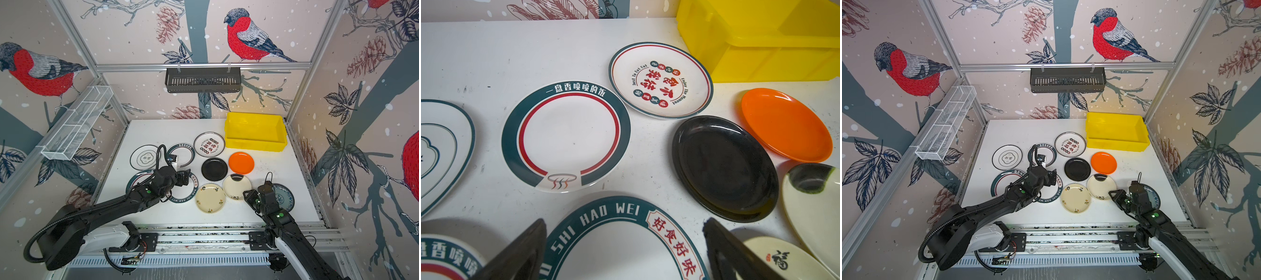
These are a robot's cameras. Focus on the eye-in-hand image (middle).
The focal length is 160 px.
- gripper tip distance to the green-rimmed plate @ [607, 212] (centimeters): 10.2
